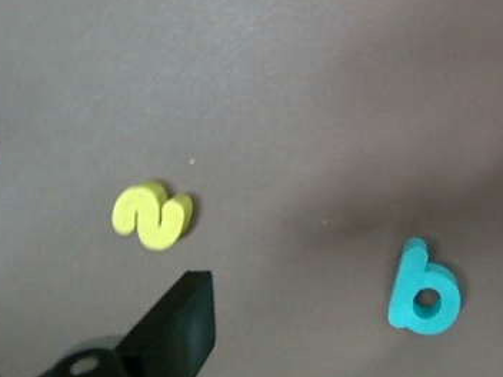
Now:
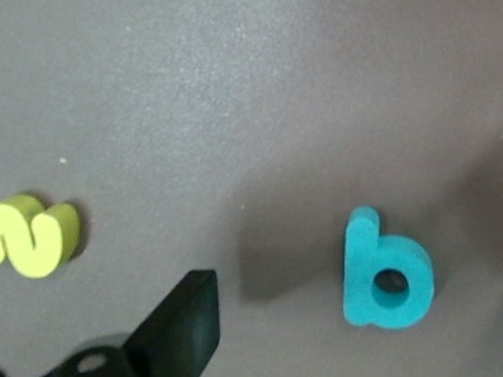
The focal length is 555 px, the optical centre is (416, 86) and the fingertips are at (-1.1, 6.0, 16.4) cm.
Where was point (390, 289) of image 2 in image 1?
[423, 303]
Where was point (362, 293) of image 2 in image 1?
[405, 303]
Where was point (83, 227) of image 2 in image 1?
[195, 215]
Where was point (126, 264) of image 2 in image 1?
[224, 249]
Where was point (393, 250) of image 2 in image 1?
[435, 275]
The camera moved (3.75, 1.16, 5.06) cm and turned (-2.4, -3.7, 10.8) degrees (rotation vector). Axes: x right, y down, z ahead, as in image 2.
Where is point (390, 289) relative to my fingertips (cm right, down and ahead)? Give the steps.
Match in image 1: (423, 303)
Lens distortion: small
With the camera's turn undone = (423, 303) rotated by (2.4, 3.7, -10.8) degrees = (496, 269)
Parallax in x = 496 - 390 = 106 px
Pixels from centre = 496 - 416 = 80 px
Depth = (focal length × move right - pixels from centre × move ahead) / parallax = (555 × 3.75 - 80 × 5.06) / 106 = (2081.25 - 404.8) / 106 = 1676.45 / 106 = 15.8 cm
Right of the camera = (x - centre x) × depth / focal length = (390 - 416) × 15.8 / 555 = -0.7 cm
Down from the camera = (y - centre y) × depth / focal length = (289 - 86) × 15.8 / 555 = 5.8 cm
Offset = (right, down, depth) - fingertips = (-0.7, 5.8, 15.8) - (-1.1, 6.0, 16.4) = (0.4, -0.2, -0.6) cm
Between the fingers? yes
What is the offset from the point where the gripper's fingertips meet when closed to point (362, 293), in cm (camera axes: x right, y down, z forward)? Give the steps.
Match in image 1: (405, 303)
Lens distortion: small
With the camera's turn undone = (405, 303) rotated by (2.4, 3.7, -10.8) degrees = (479, 272)
Parallax in x = 479 - 362 = 117 px
Pixels from centre = 479 - 416 = 63 px
Depth = (focal length × move right - pixels from centre × move ahead) / parallax = (555 × 3.75 - 63 × 5.06) / 117 = (2081.25 - 318.78) / 117 = 1762.47 / 117 = 15.1 cm
Right of the camera = (x - centre x) × depth / focal length = (362 - 416) × 15.1 / 555 = -1.5 cm
Down from the camera = (y - centre y) × depth / focal length = (293 - 86) × 15.1 / 555 = 5.6 cm
Offset = (right, down, depth) - fingertips = (-1.5, 5.6, 15.1) - (-1.1, 6.0, 16.4) = (-0.4, -0.4, -1.3) cm
Between the fingers? yes
